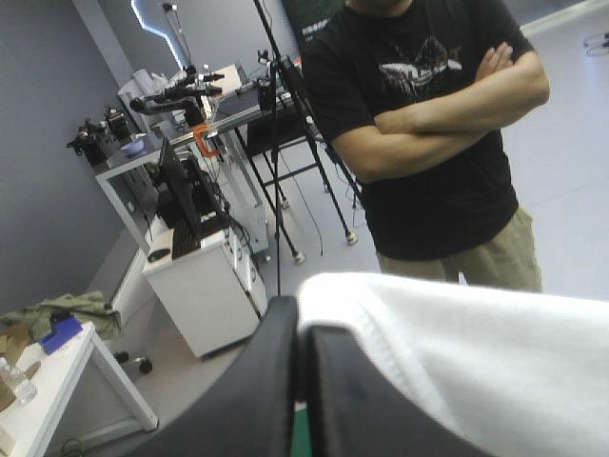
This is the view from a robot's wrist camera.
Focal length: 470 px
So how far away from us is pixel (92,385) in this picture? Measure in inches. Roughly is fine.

approx. 80 in

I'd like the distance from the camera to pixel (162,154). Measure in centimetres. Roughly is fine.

approx. 201 cm

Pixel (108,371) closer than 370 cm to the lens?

yes

